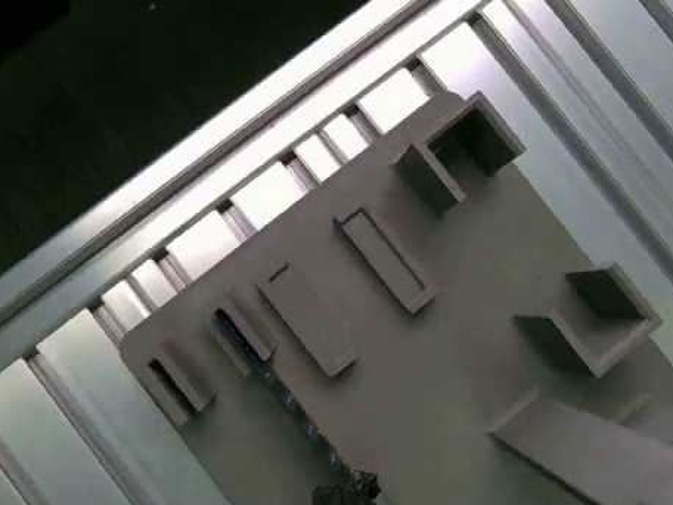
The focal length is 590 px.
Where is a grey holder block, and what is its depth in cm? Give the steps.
Position in the image: (598, 319)
Opposite edges: (547, 355), (632, 285)
Size in pixels = sqrt((632 - 547)^2 + (355 - 285)^2) = 110 px
True size ≈ 4.9 cm
Depth = focal length * true size / size in pixels = 590 * 4.9 / 110 = 26.3 cm
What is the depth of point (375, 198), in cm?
28.3
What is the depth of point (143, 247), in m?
0.286
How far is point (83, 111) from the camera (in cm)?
110.5
